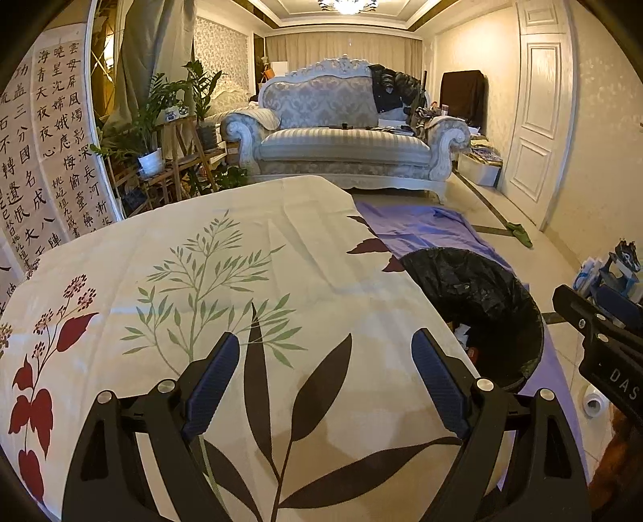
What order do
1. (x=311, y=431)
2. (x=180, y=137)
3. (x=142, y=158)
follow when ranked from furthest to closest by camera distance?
(x=180, y=137)
(x=142, y=158)
(x=311, y=431)

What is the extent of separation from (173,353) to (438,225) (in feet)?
5.30

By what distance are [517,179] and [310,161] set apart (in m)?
2.10

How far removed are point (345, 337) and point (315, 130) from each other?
1.74 meters

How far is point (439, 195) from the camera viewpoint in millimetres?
1742

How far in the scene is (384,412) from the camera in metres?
0.14

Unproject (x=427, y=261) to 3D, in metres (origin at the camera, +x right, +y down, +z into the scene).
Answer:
(0.170, -0.015, 0.387)

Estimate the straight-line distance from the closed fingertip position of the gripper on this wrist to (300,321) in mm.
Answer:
75

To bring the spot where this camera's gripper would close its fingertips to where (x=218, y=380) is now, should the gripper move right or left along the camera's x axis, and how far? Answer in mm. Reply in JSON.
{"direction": "left", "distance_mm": 42}

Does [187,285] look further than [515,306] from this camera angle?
No

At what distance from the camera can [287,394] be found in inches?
6.06

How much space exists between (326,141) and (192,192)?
96.8 cm

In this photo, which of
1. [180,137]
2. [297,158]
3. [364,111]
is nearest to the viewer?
[180,137]

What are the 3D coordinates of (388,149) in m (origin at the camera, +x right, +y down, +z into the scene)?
(0.442, -0.848, 1.548)

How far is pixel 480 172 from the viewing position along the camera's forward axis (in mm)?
2128

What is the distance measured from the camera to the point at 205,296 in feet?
0.73

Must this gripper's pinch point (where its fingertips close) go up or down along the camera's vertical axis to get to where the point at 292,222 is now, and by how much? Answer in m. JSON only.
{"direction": "up", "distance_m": 0.097}

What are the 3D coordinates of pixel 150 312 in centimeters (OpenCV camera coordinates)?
(-17.8, 4.3, 20.4)

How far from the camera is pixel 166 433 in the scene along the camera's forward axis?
0.153 ft

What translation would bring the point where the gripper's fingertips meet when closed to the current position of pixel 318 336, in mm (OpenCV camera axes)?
(-5, 18, 60)

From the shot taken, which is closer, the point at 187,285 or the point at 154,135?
the point at 187,285

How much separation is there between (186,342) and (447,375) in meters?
0.20

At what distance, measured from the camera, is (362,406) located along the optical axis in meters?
0.15

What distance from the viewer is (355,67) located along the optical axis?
176.1 cm

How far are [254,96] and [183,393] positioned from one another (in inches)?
183.87

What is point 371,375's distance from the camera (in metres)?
0.16
